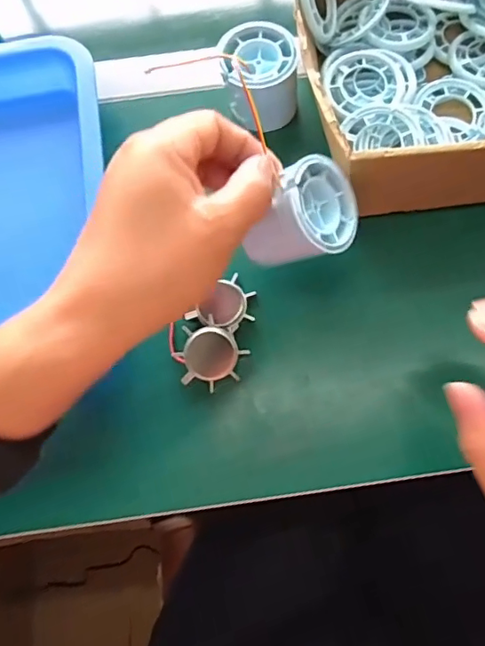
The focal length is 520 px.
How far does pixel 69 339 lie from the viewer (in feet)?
0.687

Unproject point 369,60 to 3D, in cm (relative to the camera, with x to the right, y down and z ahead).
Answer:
(9.0, -18.6, 34.3)

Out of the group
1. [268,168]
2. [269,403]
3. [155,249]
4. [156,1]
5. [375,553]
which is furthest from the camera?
[156,1]

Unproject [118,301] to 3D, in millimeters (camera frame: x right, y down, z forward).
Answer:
(-48, -10, 213)

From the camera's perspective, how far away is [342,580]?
397 millimetres

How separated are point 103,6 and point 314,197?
1.649 ft

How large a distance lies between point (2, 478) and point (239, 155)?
0.591 ft

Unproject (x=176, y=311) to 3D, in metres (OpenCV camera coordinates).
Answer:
(-0.028, -0.006, 0.233)

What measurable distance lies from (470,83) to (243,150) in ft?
0.671

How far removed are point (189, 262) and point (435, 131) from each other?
0.680ft

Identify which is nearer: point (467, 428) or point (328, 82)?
point (467, 428)

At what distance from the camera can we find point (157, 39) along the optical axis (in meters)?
0.412

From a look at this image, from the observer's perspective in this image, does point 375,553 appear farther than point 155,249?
Yes

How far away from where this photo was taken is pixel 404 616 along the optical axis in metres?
0.394

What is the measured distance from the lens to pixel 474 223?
0.350 metres

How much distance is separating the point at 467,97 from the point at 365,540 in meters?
0.346

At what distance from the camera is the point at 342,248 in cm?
28.6

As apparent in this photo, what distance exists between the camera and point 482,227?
1.153 feet

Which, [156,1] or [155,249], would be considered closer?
[155,249]

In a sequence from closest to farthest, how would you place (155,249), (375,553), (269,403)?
(155,249)
(269,403)
(375,553)

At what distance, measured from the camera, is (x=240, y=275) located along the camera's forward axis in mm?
344

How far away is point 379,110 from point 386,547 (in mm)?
330

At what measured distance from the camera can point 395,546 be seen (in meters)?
0.414
